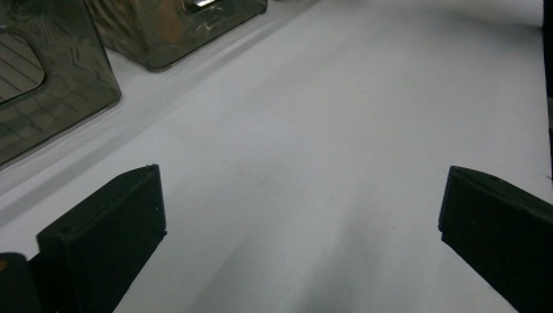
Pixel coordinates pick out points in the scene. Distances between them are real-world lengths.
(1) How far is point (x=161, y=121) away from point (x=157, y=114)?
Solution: ~8 mm
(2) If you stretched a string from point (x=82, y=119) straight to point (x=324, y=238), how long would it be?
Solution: Straight line: 159 mm.
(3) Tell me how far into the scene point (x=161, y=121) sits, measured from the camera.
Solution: It's about 181 mm away.
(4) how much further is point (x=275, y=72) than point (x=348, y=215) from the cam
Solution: Point (x=275, y=72) is 76 mm farther back.
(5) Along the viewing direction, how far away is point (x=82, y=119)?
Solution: The camera is 172 mm from point (x=82, y=119).
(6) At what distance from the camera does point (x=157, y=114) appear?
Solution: It's 185 mm away.
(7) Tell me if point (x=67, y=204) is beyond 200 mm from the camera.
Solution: No
